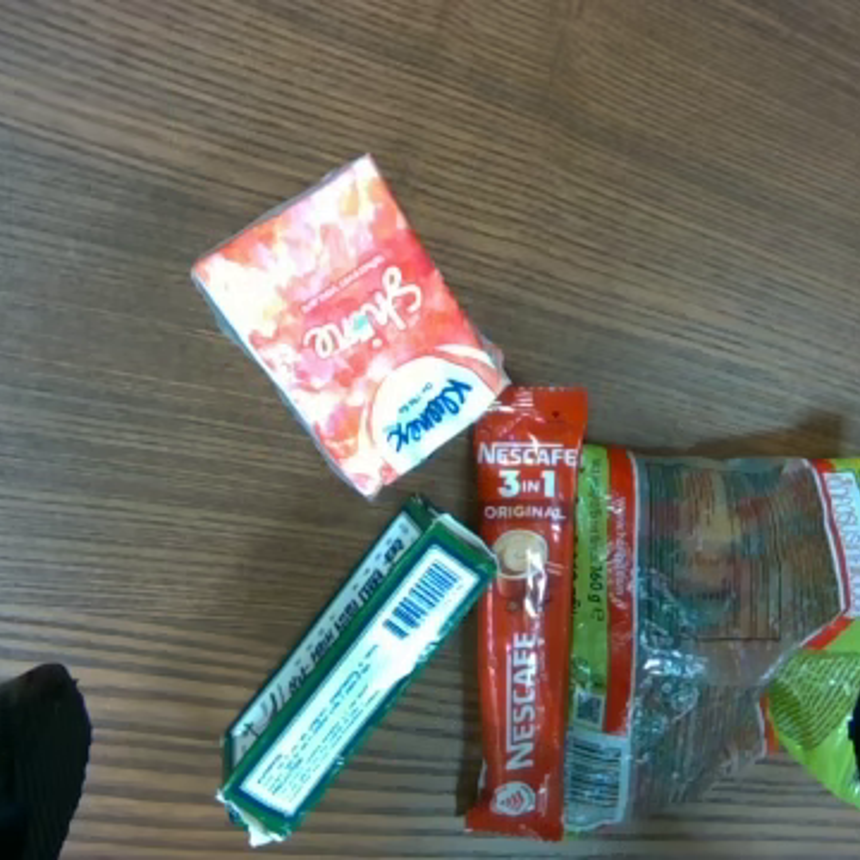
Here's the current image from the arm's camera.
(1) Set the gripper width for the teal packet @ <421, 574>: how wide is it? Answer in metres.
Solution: About 0.033 metres.
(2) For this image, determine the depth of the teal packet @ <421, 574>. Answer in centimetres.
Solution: 20.9 centimetres, roughly.
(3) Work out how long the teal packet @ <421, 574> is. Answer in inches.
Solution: Approximately 3.9 inches.
